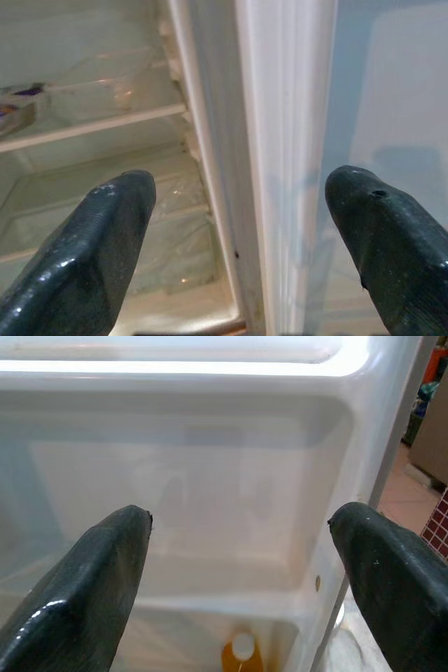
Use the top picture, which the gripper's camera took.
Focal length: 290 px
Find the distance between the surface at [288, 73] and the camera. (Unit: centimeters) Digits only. 14.0
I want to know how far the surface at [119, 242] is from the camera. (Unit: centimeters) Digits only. 7.0
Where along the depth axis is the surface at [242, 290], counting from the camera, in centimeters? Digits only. 42.4
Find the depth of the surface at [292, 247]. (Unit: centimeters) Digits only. 22.3
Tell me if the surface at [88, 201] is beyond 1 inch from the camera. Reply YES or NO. YES
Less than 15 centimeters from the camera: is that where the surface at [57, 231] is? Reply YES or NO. YES
